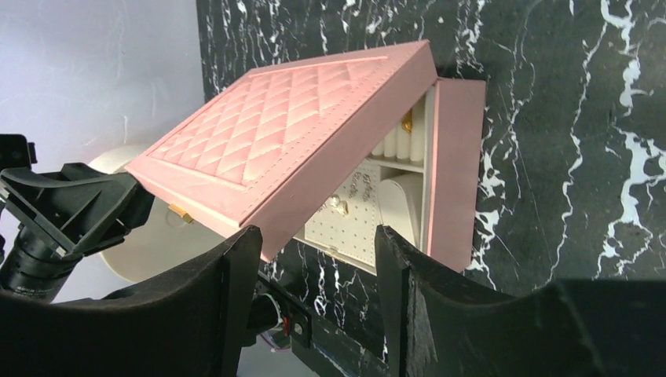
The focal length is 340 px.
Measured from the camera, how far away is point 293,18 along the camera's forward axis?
455mm

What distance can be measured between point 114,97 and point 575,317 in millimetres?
785

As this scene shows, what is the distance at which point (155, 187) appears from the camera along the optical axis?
25.4 centimetres

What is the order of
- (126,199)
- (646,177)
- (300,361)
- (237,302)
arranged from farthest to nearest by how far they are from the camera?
(300,361), (126,199), (646,177), (237,302)

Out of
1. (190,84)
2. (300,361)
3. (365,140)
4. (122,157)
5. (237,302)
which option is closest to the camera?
(237,302)

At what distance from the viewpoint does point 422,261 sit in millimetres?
98

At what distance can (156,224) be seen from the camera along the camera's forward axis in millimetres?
548

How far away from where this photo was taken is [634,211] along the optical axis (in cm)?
23.3

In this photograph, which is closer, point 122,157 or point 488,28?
point 488,28

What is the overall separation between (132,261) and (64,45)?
39.7 centimetres

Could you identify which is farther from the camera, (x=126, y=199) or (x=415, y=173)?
(x=126, y=199)

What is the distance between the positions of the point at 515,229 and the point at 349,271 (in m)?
0.238

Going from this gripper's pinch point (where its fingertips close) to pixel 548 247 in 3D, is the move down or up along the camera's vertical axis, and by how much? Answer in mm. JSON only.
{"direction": "down", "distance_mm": 28}

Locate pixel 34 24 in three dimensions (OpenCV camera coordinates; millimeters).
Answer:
(-489, -273, 551)

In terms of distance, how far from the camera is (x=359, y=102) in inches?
7.74

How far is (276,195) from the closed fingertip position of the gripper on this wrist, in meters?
0.030

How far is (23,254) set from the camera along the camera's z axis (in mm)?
326

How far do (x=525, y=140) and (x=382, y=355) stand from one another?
1.080 ft

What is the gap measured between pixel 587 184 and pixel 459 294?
0.798 ft

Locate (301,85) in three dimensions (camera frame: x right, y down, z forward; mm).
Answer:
(-24, -80, 256)

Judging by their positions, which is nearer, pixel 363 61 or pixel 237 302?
pixel 237 302

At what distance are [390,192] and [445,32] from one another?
0.514ft

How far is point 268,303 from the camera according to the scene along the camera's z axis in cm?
61.1

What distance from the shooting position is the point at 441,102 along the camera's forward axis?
247mm

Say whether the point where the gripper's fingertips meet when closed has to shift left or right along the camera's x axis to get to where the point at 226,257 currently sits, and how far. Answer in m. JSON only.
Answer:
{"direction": "left", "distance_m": 0.025}

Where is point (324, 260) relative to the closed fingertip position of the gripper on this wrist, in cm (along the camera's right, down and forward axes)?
(-0.5, 8.4, 36.0)

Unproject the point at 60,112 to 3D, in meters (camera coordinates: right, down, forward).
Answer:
(-0.487, -0.141, 0.600)
